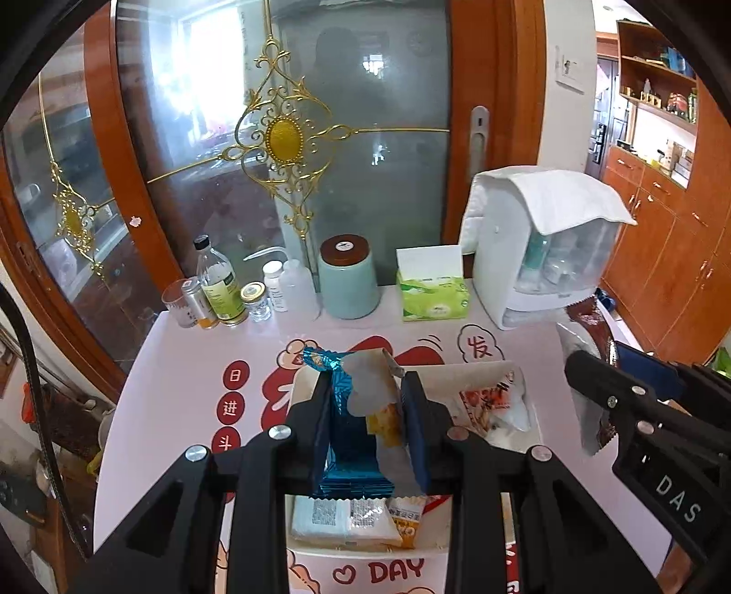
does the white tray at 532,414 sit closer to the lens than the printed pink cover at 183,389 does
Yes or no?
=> Yes.
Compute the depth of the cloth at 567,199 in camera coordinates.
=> About 0.311 metres.
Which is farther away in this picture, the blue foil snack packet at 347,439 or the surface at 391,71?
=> The surface at 391,71.
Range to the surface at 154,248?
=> About 0.482 metres.
